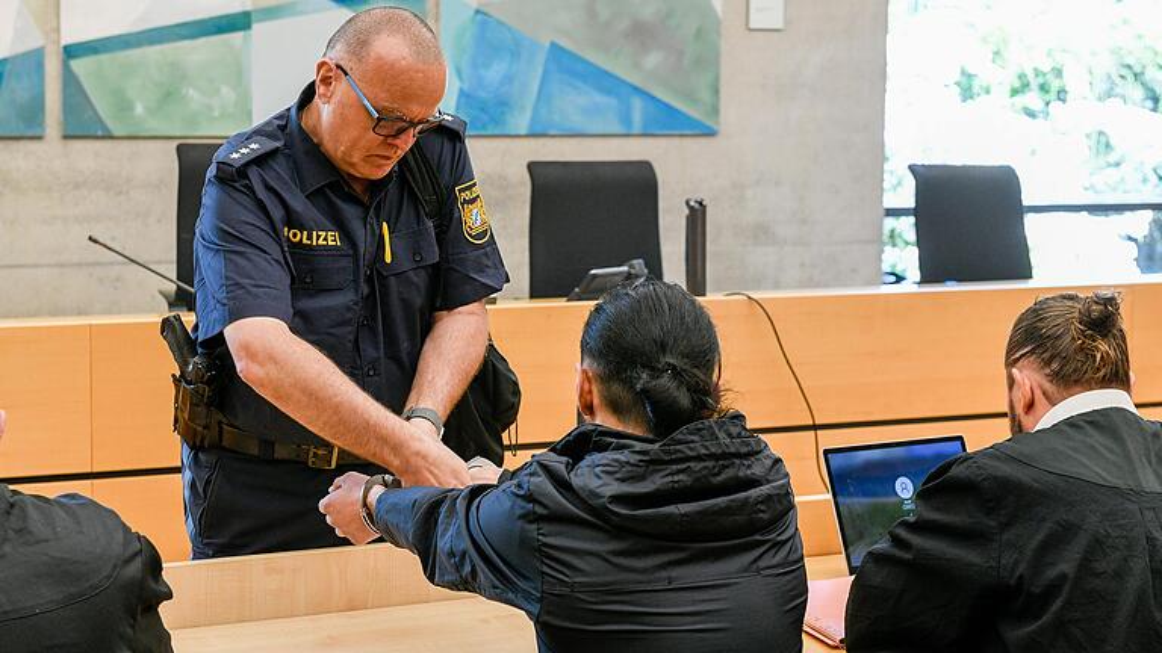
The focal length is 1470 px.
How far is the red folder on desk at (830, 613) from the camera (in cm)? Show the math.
Opposite edges: (840, 577), (832, 647)
Real size ≈ 11.1 cm
Size in pixels = √((840 − 832)² + (647 − 577)²) = 70 px
Depth = focal length × real size ÷ size in pixels = 1470 × 11.1 ÷ 70 = 233.1 cm
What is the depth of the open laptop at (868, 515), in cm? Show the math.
Opposite edges: (955, 435), (823, 642)
Real size ≈ 42.4 cm
Size in pixels = √((955 − 823)² + (642 − 435)²) = 246 px
Depth = focal length × real size ÷ size in pixels = 1470 × 42.4 ÷ 246 = 253.4 cm
